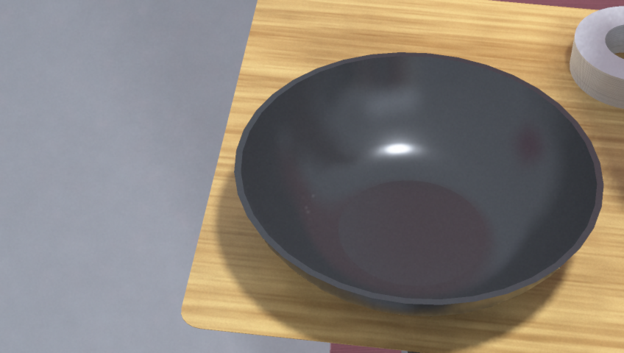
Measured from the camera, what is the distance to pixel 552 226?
0.684m

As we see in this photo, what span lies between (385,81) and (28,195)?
1.275 m

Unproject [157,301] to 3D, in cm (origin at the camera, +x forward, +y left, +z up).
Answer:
(181.3, 18.6, -15.1)

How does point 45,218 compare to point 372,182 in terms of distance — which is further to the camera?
point 45,218

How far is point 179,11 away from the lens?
7.327 feet

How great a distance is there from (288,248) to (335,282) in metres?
0.052

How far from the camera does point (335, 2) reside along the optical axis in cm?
83.7

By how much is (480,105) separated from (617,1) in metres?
0.418

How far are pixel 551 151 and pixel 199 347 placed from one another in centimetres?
110.4

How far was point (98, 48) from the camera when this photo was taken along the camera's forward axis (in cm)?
216.6

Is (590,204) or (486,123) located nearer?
(590,204)

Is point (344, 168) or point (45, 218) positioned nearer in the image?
point (344, 168)

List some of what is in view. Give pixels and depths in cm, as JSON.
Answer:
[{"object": "bowl", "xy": [418, 182], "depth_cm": 72.6}]

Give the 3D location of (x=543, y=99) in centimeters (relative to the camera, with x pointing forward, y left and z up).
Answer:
(71.1, -10.9, 3.6)

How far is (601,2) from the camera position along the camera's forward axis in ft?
3.651

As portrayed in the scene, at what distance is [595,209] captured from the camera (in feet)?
2.155

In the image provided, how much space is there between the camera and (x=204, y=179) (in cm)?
197.2

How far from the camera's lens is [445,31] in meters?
0.819
